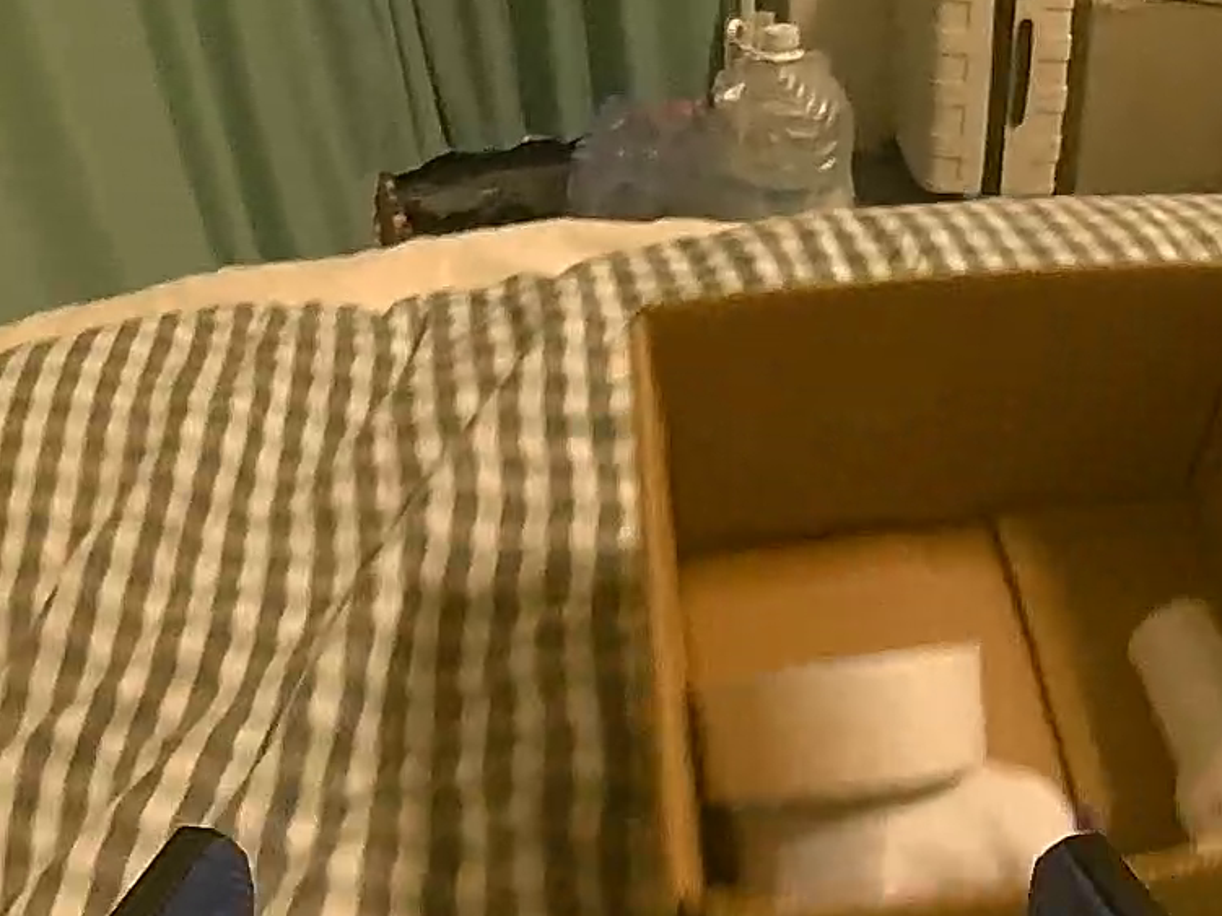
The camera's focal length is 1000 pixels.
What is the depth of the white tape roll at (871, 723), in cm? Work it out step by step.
Real span ~ 3.3 cm
Edges: (834, 660), (849, 799)
Span in the image = sqrt((849 - 834)**2 + (799 - 660)**2) = 140 px
Depth = focal length * real span / span in the image = 1000 * 3.3 / 140 = 23.6 cm
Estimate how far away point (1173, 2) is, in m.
1.489
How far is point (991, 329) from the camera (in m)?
0.299
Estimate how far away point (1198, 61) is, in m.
1.563
